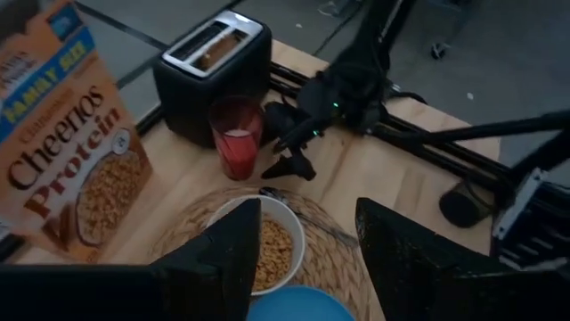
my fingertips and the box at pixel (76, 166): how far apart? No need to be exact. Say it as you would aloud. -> thirty-seven centimetres
